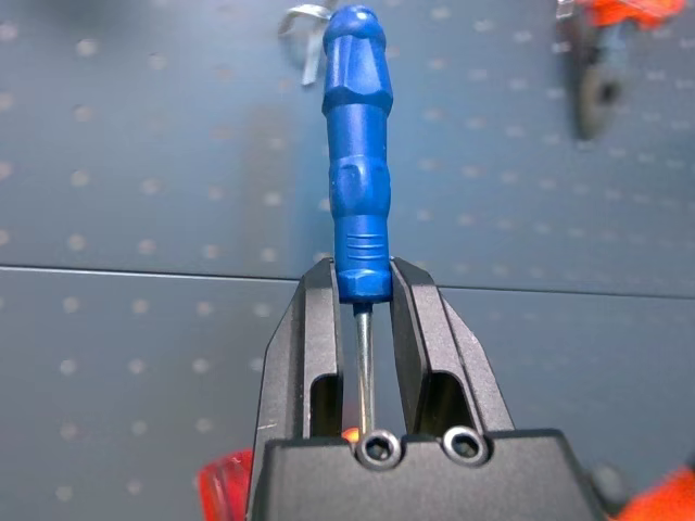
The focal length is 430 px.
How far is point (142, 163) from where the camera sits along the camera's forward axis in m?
0.163

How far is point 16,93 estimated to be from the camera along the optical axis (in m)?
0.149

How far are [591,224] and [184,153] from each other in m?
0.216

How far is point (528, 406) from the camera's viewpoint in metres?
0.239

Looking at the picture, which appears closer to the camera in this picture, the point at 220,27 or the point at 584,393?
the point at 220,27

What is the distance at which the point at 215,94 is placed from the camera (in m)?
0.167

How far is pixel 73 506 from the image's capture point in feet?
0.560

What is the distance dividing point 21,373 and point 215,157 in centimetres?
11.0

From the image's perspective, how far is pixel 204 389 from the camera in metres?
0.180

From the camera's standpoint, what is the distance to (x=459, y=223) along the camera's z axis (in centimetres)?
20.9

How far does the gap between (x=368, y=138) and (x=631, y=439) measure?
278mm

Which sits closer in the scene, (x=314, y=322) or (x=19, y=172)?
(x=314, y=322)

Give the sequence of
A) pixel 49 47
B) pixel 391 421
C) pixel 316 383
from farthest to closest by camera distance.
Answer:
pixel 391 421 > pixel 49 47 > pixel 316 383

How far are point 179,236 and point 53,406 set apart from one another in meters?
0.082

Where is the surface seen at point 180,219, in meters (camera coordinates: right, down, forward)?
(-0.066, -0.017, 0.169)

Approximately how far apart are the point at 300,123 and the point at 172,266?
0.258ft

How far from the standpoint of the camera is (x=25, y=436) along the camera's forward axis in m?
0.162

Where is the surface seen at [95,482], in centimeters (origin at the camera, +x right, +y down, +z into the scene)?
(-10.3, 9.0, 17.2)

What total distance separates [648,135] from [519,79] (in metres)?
0.093

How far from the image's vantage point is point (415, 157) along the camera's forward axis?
0.653 feet

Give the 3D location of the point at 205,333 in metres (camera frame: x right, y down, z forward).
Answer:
(-0.059, 0.030, 0.177)

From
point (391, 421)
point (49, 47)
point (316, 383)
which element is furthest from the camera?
point (391, 421)

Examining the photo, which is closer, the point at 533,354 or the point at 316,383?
the point at 316,383
